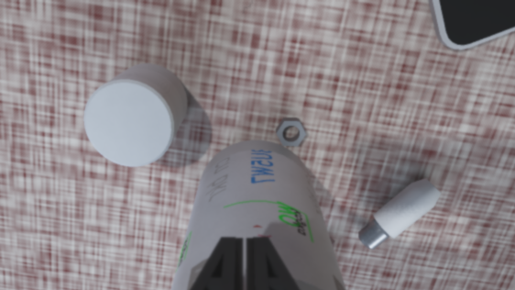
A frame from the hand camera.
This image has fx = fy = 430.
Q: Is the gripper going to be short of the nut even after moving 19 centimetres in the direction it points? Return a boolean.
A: False
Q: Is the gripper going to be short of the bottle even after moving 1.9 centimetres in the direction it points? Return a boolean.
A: True
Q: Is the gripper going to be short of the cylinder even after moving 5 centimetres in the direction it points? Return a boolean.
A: True
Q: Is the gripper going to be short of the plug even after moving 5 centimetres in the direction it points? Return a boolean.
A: True
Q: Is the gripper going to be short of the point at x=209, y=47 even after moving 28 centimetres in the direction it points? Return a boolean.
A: False
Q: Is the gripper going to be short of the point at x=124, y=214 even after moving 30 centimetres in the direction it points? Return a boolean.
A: False
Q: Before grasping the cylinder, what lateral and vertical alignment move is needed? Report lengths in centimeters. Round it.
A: 4 centimetres to the left and 1 centimetre up
